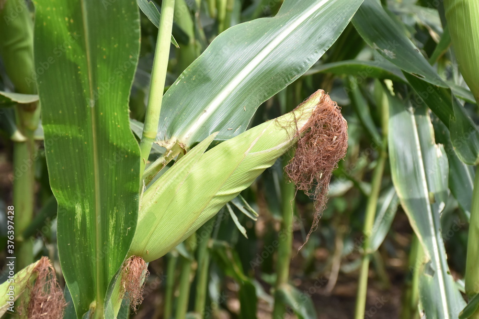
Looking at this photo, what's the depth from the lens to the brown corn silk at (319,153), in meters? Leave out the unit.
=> 0.542
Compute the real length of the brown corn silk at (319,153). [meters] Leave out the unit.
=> 0.150
